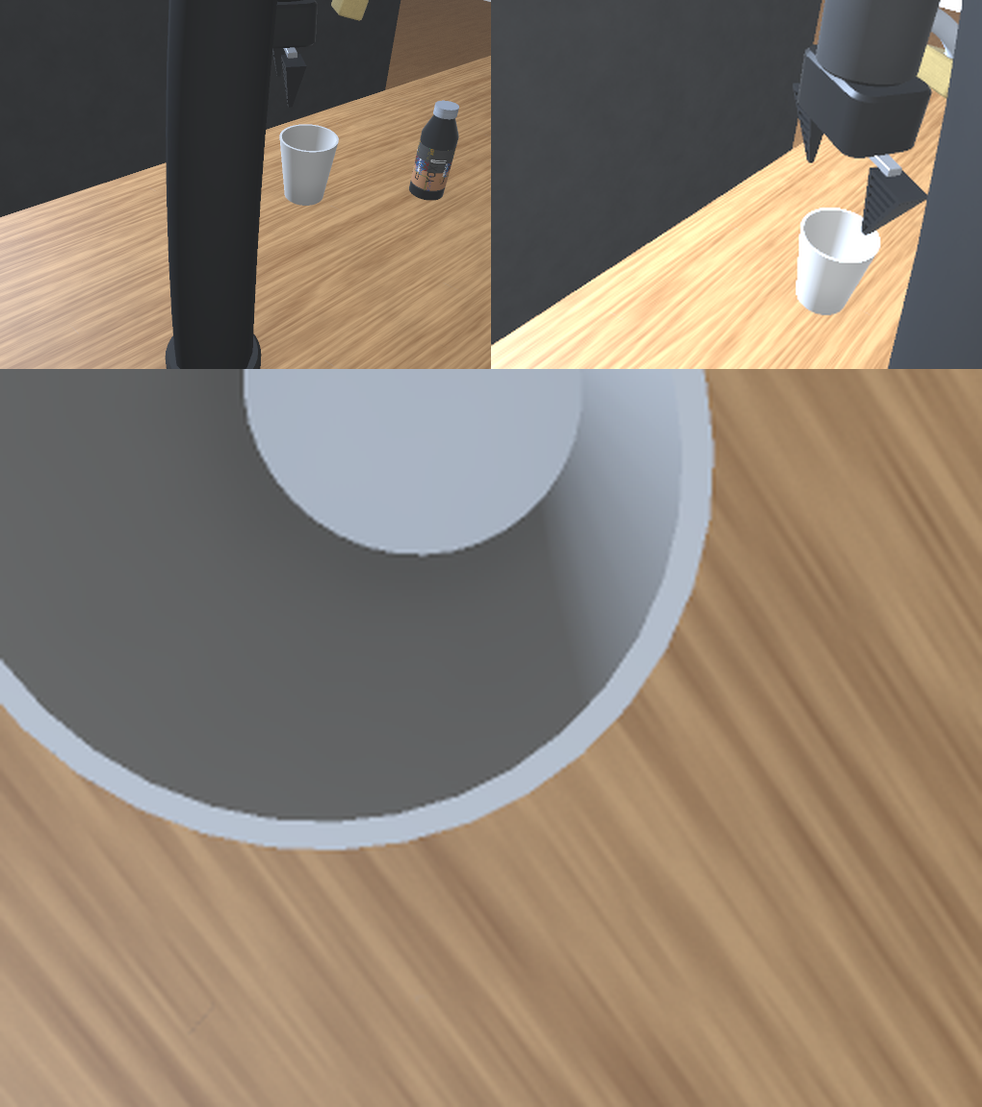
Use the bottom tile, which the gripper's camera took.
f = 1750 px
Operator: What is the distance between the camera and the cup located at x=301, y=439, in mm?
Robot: Close to 257mm.
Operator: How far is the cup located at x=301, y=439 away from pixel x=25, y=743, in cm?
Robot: Estimated: 6.5cm.
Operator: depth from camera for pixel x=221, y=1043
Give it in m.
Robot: About 0.289m from the camera.
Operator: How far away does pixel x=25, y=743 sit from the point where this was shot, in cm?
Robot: 27.7cm or so.
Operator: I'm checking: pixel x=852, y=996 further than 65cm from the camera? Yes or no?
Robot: No
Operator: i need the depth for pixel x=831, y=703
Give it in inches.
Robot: Somewhere near 10.5in.
